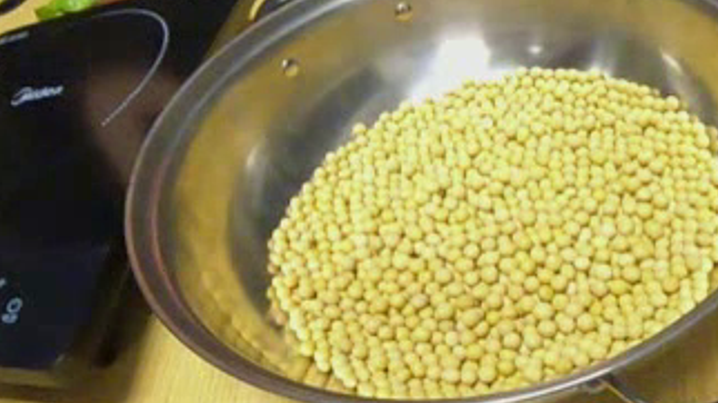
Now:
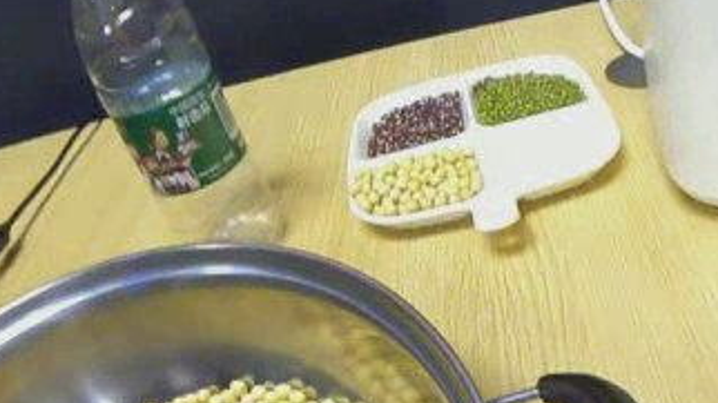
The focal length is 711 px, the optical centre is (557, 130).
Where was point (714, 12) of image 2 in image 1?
out of view
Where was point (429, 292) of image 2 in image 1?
out of view
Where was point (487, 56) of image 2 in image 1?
out of view
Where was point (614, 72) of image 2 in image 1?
out of view
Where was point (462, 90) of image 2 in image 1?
out of view
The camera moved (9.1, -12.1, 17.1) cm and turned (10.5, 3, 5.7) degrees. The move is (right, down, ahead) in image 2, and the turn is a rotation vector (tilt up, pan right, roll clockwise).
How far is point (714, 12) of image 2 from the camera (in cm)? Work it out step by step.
Same point in image 1: out of view, so can't triangulate
Depth ≈ 26.1 cm
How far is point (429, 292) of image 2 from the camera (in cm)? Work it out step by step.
Same point in image 1: out of view, so can't triangulate
Depth ≈ 30.6 cm
